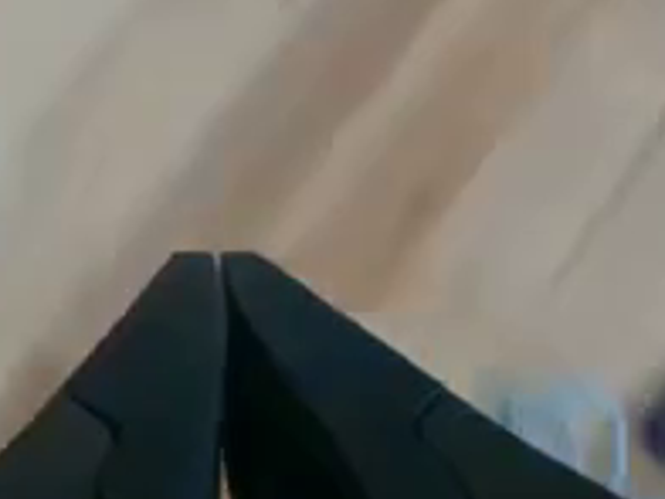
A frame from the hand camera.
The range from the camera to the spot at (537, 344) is 0.417 m.
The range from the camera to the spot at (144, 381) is 0.077 m.
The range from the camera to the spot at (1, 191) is 0.361 m.
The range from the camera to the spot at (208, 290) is 0.097 m.
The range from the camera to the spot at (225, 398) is 0.081 m.
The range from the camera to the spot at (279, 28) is 0.393 m.
